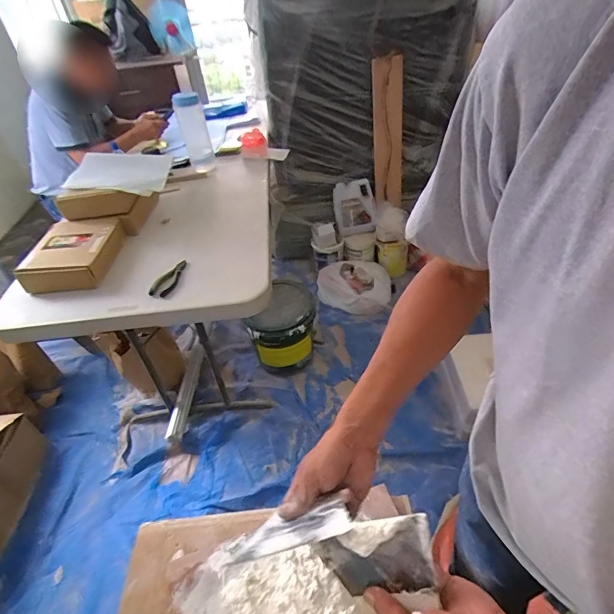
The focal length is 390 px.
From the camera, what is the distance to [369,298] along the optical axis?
1.92m

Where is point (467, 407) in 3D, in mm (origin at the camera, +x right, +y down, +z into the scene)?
(562, 353, 1376)

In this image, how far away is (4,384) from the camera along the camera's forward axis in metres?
1.56

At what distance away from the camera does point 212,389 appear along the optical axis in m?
1.66

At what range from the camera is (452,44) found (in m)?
1.71

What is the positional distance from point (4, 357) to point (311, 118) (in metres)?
1.63

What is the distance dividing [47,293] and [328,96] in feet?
4.53

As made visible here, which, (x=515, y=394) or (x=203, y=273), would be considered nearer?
(x=515, y=394)

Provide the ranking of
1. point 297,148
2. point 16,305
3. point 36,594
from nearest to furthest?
point 16,305, point 36,594, point 297,148

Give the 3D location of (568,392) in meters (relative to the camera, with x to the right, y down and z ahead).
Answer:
(0.193, 0.063, 0.290)

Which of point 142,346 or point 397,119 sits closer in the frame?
point 142,346

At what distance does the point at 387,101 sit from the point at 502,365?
177.4cm

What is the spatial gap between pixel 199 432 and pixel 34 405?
0.71m

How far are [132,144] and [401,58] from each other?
4.113 feet

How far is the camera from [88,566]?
1.24m

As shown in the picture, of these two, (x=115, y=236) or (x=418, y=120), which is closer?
(x=115, y=236)

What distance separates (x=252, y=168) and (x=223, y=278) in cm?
73.6

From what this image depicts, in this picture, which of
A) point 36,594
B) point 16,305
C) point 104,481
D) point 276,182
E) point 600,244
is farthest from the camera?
point 276,182

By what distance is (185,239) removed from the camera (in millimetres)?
1246

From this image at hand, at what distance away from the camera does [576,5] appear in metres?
0.21

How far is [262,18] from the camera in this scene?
1643 mm

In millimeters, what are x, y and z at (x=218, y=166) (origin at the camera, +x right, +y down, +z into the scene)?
(-368, -588, 1643)

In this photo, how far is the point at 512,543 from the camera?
1.465ft
